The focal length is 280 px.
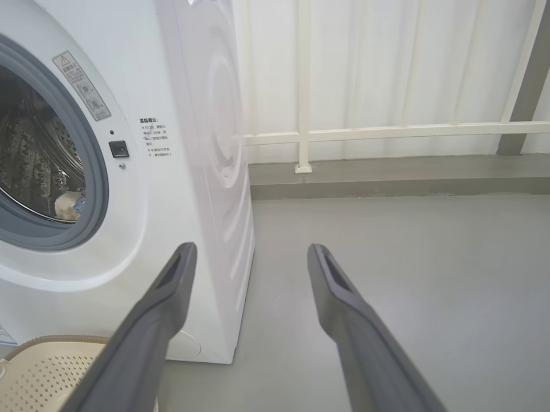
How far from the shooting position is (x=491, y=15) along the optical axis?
1.086 meters

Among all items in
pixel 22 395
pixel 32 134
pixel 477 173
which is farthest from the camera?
pixel 477 173

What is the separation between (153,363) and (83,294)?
0.523 metres

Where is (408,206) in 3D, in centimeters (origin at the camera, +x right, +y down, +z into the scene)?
(50.6, 0.4, 114.5)

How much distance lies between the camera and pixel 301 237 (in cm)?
98.0

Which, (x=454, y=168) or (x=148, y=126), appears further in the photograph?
(x=454, y=168)

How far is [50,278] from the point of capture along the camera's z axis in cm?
46.6

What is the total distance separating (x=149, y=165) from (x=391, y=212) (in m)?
0.970

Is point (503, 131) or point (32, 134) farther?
point (503, 131)

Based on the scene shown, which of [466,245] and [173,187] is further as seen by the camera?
[466,245]

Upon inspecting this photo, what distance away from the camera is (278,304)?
0.709 m

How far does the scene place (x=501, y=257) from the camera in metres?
0.853

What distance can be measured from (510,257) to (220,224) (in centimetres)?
85.5

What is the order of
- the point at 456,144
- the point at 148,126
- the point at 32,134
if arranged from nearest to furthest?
the point at 148,126 < the point at 32,134 < the point at 456,144

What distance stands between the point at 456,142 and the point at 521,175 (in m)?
0.288

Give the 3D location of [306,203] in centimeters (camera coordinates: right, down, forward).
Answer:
(12.0, -0.7, 119.1)

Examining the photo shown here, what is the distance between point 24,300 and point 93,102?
43.7 cm

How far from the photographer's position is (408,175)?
3.974 ft

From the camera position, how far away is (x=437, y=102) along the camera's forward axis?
123.9 cm

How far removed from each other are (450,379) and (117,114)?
71.5 cm

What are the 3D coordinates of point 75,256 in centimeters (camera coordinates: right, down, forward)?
(-34.6, 8.7, 44.2)

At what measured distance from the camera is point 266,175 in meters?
1.277

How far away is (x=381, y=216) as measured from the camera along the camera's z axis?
1.082 meters
